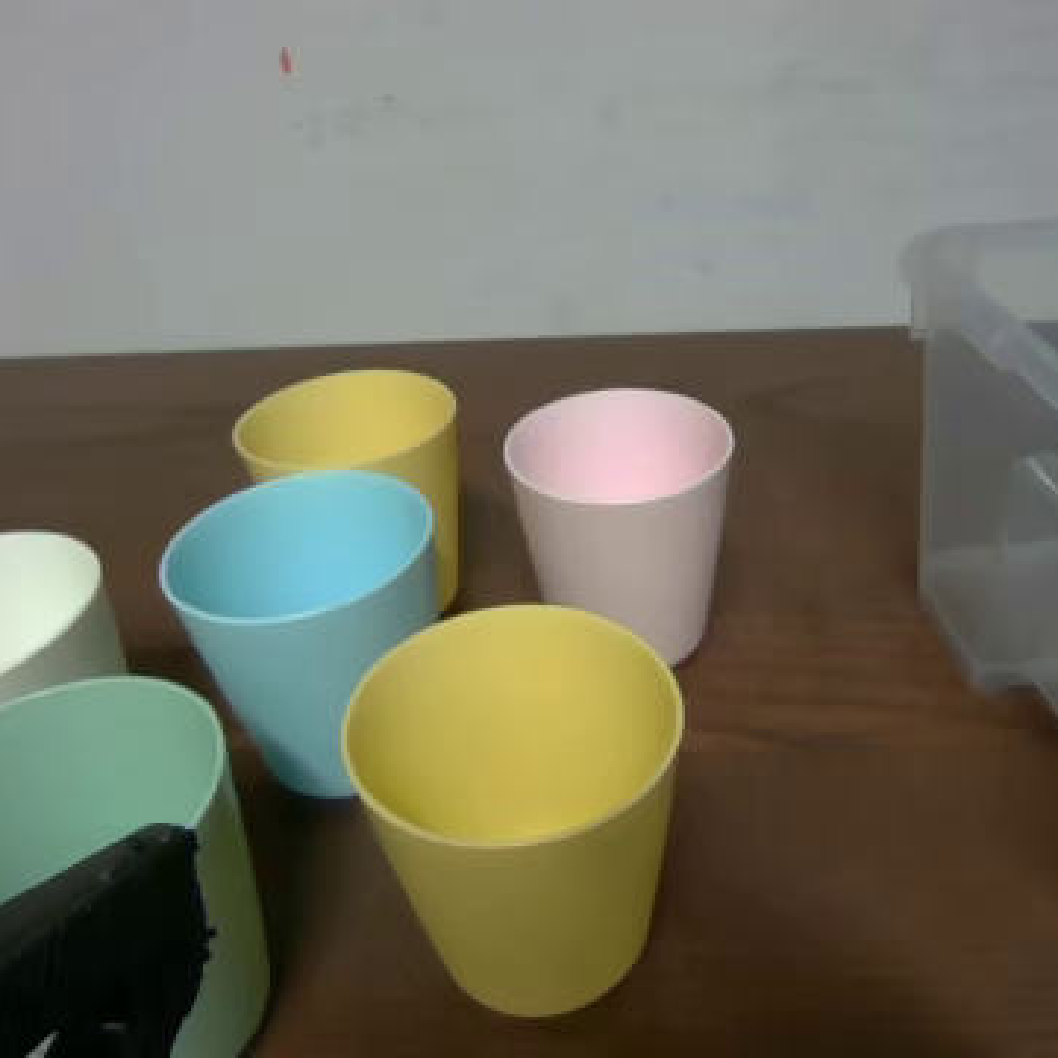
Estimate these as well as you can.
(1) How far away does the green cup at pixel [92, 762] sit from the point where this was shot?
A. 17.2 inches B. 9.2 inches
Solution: B
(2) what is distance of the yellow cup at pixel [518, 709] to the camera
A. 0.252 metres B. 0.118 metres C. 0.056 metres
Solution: A
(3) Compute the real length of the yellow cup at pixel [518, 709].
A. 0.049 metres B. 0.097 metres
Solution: B
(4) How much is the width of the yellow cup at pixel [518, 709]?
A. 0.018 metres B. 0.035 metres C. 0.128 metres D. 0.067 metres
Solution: D
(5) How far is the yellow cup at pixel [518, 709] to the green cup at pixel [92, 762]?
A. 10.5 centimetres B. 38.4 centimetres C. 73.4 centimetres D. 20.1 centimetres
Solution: A
